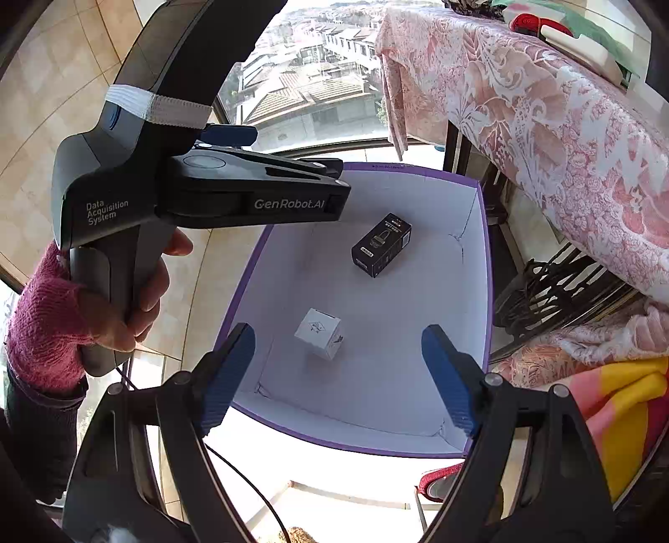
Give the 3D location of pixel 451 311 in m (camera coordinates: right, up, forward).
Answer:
(0.139, -0.064, 0.292)

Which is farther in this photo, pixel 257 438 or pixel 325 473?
pixel 257 438

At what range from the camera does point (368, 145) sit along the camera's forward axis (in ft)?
3.38

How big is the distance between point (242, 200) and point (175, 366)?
0.95 metres

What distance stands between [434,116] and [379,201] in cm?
50.8

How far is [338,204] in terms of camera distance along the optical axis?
0.12 m

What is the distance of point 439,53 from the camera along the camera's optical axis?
0.798 feet

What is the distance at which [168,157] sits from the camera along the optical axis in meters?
0.07

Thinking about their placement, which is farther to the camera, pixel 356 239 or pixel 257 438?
pixel 257 438

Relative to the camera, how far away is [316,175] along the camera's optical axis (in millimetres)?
120

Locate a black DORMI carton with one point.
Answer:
(381, 244)

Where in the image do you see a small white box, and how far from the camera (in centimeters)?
(319, 333), 26.9 centimeters

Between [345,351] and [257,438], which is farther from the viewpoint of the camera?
[257,438]

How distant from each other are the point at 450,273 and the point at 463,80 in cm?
24.5

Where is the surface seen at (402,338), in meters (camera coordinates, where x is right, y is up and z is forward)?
(0.075, -0.092, 0.285)

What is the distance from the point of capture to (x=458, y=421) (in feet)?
0.22

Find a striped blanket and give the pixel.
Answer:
(627, 401)

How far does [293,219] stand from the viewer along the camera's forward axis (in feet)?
0.35

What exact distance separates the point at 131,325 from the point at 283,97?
105.0 cm

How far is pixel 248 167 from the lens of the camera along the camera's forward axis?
9.3 centimetres
